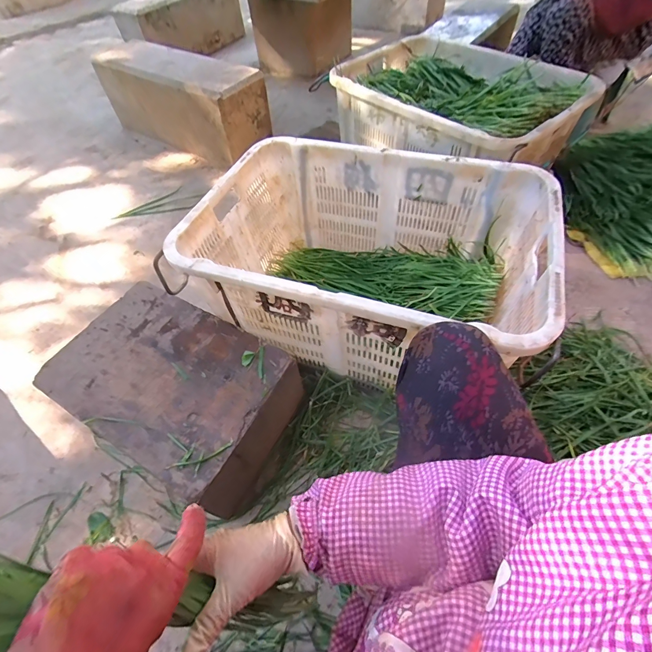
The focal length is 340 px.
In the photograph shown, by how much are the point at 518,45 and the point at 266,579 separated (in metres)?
1.449

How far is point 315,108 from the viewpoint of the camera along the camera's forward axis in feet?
4.995

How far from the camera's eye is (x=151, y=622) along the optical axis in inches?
9.17

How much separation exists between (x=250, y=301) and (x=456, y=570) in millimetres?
497

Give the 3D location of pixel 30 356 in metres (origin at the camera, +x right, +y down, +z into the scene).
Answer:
(-0.770, 0.079, 0.899)

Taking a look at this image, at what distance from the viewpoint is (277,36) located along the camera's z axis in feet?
5.050

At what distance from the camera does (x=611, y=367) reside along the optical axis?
0.731 meters

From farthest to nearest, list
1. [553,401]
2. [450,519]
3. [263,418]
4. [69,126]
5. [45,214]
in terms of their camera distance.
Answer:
[69,126] → [45,214] → [553,401] → [263,418] → [450,519]

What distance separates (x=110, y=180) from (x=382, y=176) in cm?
111.5

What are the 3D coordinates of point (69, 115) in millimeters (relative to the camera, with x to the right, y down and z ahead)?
(-1150, -941, 1545)

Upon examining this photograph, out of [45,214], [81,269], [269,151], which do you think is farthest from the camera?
[45,214]

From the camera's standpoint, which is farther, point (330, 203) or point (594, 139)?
point (594, 139)

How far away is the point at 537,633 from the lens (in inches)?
7.86

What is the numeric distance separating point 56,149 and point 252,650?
1796mm

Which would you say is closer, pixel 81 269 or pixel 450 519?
pixel 450 519

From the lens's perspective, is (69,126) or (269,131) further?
(69,126)

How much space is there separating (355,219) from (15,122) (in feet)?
5.653

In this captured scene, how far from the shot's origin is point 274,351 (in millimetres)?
652

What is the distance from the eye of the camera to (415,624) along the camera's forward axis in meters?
0.282

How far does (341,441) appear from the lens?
0.738 metres

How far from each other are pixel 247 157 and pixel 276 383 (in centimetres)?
52.1

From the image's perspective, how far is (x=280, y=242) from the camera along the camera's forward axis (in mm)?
991

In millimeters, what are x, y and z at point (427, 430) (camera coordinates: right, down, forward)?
(121, 124, 408)
